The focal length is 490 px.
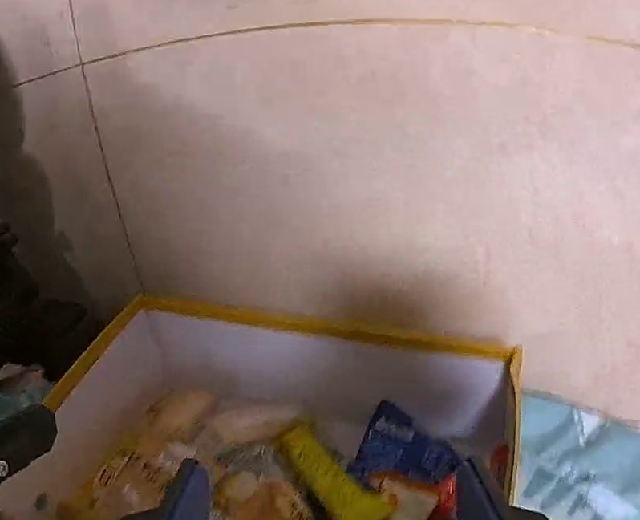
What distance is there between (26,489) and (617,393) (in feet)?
1.643

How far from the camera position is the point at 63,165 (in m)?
0.421

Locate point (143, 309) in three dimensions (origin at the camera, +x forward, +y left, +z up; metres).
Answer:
(0.421, 0.158, -0.040)

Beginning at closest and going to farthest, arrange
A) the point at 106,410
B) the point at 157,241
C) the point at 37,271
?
the point at 106,410 → the point at 157,241 → the point at 37,271

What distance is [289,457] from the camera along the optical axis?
342 mm

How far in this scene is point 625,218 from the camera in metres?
0.304

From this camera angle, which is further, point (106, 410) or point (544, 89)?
point (106, 410)

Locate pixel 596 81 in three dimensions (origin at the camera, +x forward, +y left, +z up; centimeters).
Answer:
(26.6, -17.2, 12.1)

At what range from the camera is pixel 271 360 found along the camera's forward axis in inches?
15.65

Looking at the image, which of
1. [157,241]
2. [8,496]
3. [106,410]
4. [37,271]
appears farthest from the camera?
[37,271]

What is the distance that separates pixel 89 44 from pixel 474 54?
0.294 meters

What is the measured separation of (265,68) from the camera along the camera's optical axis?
0.329 m

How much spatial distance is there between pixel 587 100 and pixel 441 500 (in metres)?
0.271

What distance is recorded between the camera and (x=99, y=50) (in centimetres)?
35.0

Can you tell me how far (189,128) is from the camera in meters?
0.370

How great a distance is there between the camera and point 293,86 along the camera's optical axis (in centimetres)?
33.0

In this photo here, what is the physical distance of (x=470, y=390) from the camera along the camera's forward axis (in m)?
0.343

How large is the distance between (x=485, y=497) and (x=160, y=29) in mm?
363

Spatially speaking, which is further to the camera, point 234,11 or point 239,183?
point 239,183

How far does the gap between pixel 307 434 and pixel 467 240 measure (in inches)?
7.60

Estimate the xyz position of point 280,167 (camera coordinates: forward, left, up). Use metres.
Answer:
(0.368, 0.030, 0.070)

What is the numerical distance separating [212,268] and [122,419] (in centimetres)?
15.7
